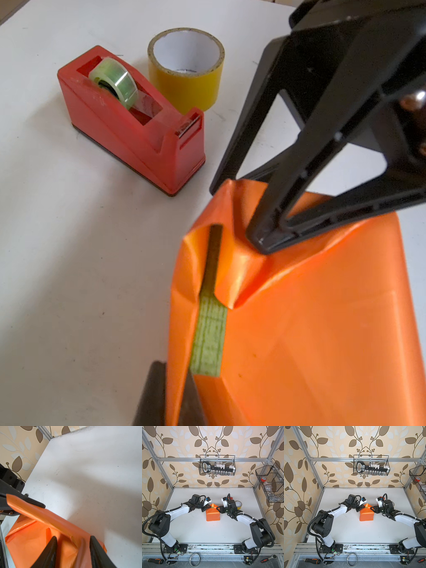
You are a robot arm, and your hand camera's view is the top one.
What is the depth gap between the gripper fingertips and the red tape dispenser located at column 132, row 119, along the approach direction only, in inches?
8.2 inches
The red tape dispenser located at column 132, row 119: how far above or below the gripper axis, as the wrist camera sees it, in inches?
up by 1.9 inches
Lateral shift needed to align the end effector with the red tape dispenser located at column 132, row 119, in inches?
left by 1.3 inches
